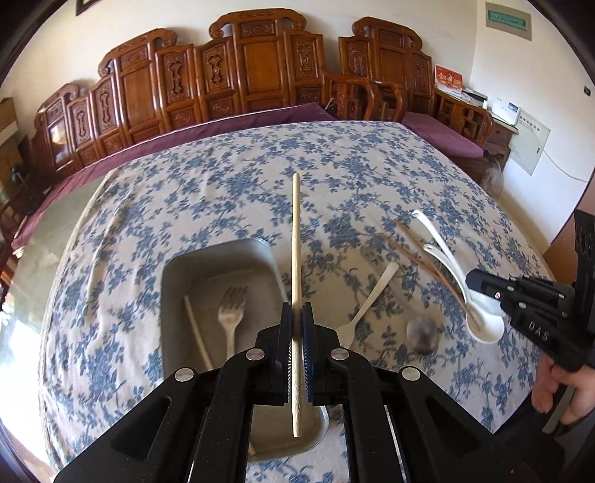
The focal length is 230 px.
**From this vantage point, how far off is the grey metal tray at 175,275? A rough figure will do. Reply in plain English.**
Roughly 228 mm.

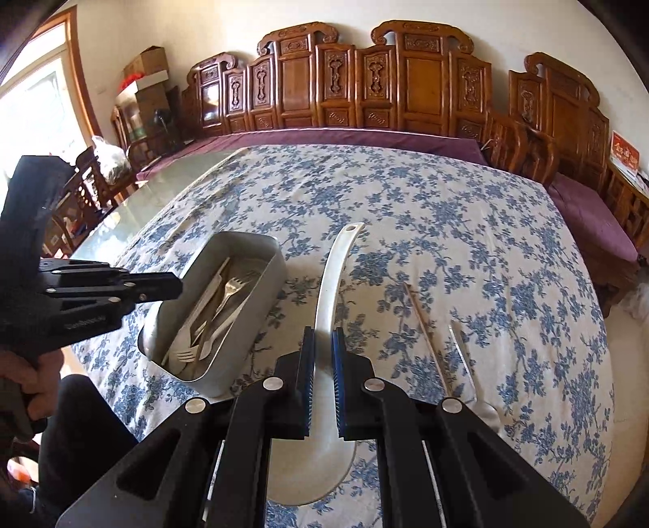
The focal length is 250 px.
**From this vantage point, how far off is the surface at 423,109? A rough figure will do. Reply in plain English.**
Roughly 965 mm.

